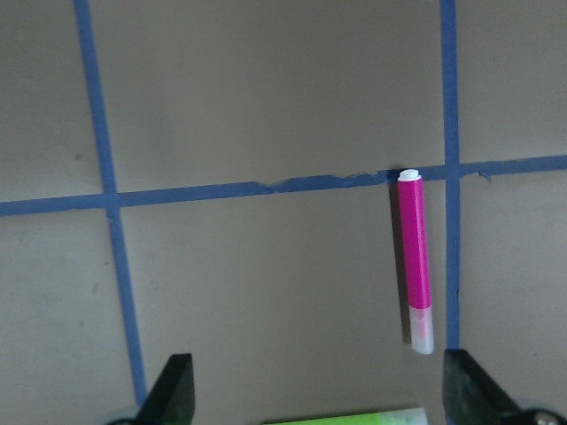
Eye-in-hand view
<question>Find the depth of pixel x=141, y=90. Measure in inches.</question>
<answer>Close to 10.9 in.</answer>
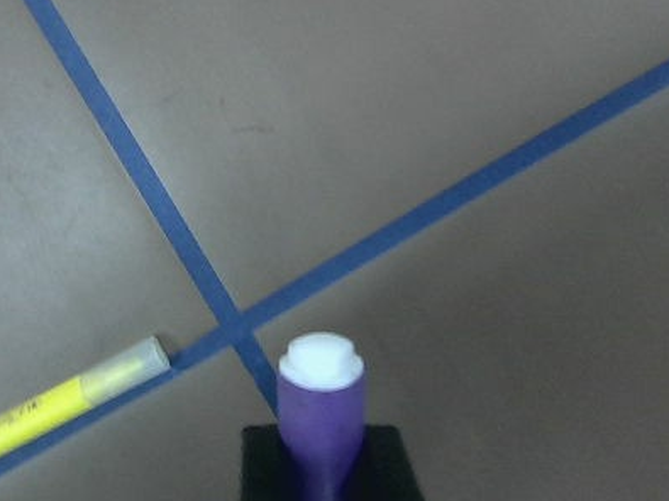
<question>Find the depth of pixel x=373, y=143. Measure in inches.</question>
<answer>Close to 13.1 in.</answer>
